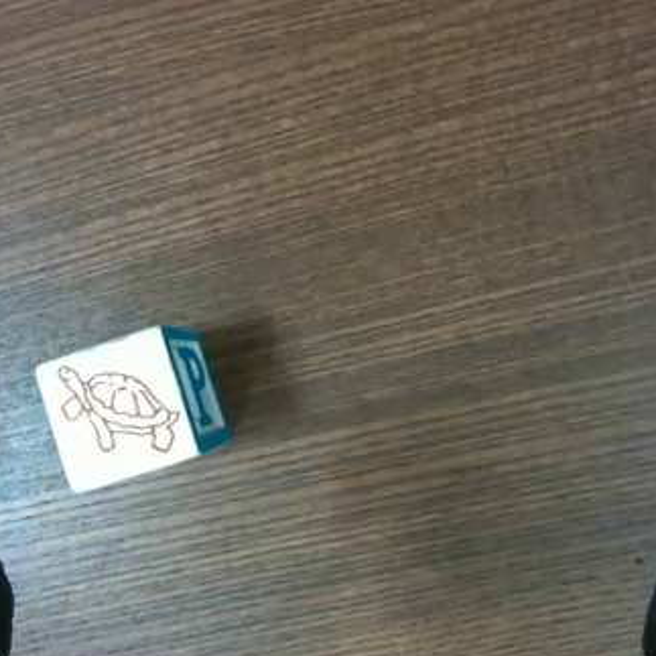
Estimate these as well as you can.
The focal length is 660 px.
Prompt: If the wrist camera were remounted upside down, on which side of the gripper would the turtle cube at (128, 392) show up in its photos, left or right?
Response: right

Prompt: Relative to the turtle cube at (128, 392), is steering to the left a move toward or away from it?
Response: toward

